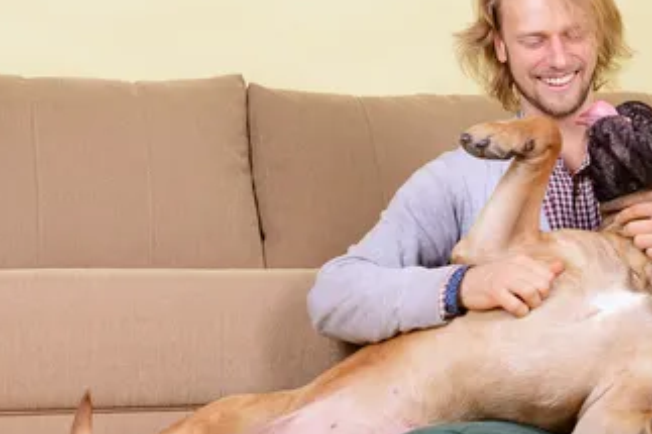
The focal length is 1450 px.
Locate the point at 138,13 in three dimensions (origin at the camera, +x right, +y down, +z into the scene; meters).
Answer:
(-0.48, -0.53, 3.82)

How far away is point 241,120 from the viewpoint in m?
3.40

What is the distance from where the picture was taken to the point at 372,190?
130 inches

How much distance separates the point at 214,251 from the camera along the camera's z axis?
3.19 m

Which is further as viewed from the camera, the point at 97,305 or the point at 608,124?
the point at 97,305

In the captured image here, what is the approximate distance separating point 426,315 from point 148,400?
636mm

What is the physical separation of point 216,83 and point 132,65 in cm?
43

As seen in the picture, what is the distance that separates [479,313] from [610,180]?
0.30 metres

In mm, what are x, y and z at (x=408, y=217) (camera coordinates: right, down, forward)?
(138, 0, 2427)

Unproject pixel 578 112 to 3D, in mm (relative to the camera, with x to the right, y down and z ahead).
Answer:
(428, -178, 2449)

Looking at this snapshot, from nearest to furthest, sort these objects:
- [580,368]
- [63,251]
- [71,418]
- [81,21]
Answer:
1. [580,368]
2. [71,418]
3. [63,251]
4. [81,21]

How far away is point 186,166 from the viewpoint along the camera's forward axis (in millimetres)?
3262

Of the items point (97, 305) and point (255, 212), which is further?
point (255, 212)

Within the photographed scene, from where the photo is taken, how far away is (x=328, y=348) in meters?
2.64

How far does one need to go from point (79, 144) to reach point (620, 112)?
4.59 feet

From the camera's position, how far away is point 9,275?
261 centimetres

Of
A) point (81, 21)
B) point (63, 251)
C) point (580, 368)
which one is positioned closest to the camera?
point (580, 368)

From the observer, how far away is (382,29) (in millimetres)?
3967

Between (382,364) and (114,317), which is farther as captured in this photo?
(114,317)

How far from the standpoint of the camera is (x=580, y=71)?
2.42 meters

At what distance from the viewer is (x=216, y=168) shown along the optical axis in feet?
10.8

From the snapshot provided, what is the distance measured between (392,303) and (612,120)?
43 centimetres

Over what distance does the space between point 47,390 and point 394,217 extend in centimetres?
67
